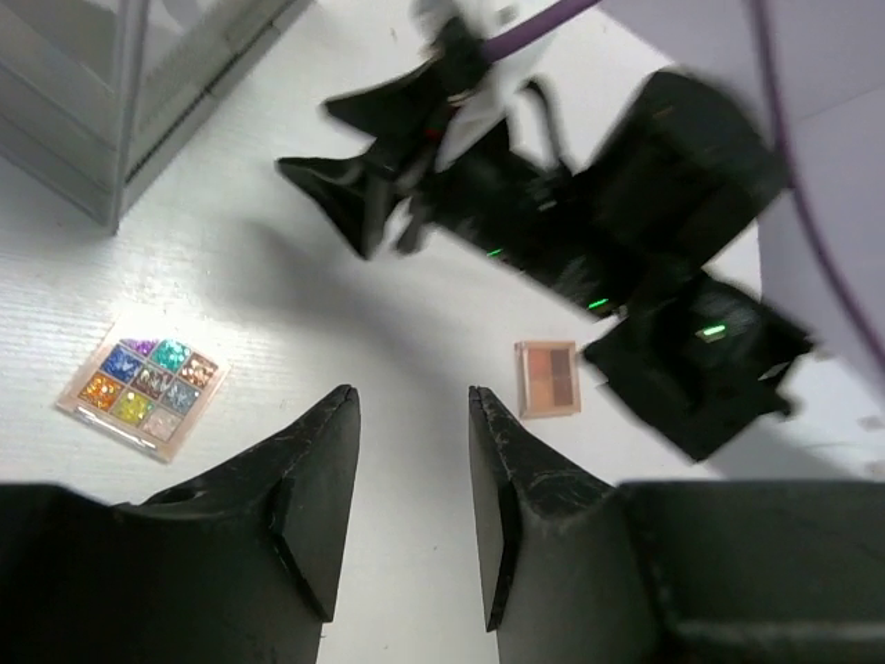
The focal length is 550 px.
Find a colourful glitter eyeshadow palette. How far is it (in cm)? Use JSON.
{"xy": [145, 386], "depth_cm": 32.9}
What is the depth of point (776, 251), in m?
0.80
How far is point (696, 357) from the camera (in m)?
0.24
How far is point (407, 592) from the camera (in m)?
0.41
